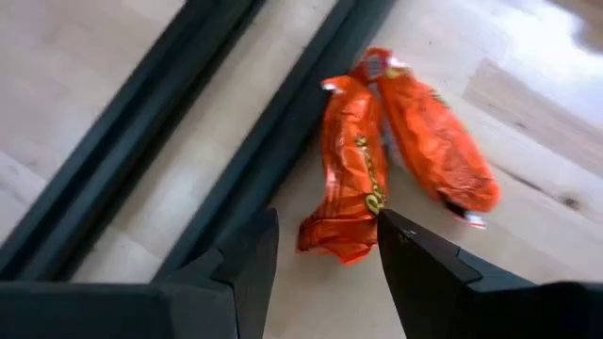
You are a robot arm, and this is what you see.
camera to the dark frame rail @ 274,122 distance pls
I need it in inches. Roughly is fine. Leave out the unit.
5

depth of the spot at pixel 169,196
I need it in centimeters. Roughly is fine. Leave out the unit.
13

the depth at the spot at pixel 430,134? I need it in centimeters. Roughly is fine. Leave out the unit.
12

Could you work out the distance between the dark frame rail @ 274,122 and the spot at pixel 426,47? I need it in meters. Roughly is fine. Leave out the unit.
0.08

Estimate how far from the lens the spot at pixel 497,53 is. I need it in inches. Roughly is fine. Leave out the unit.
6

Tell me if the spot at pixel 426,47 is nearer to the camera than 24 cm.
yes

